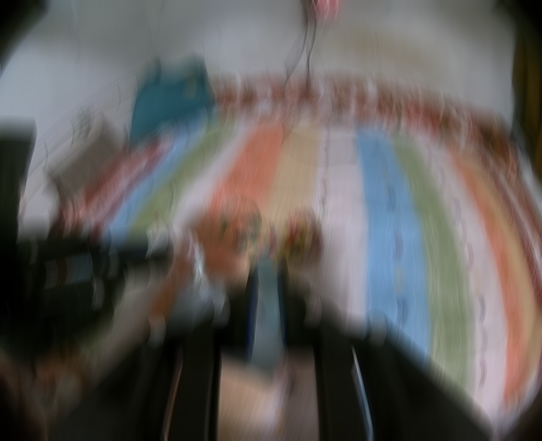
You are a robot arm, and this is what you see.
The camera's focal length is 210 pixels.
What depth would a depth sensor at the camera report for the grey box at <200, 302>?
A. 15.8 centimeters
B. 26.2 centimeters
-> B
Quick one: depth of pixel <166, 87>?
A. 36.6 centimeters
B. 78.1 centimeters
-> B
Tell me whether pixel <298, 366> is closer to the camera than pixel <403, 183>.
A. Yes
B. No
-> A
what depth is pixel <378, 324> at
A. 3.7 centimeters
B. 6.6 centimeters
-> B
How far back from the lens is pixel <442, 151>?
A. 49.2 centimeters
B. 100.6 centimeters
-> A
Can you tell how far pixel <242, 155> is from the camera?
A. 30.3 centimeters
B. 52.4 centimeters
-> B
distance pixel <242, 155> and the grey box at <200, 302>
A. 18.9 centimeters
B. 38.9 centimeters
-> B
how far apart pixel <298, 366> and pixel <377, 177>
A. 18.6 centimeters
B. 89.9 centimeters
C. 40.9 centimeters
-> C
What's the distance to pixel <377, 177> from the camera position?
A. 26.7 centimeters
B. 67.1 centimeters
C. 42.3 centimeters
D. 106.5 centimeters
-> C
